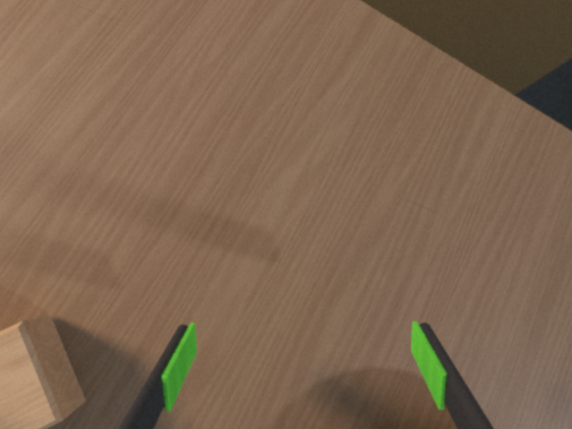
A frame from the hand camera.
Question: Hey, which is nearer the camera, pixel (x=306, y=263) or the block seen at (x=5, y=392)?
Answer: the block seen at (x=5, y=392)

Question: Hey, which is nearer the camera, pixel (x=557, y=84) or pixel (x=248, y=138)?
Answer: pixel (x=248, y=138)

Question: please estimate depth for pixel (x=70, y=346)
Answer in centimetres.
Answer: 16 centimeters

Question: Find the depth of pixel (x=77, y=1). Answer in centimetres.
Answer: 18 centimeters

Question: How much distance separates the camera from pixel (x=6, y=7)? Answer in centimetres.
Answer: 18 centimeters

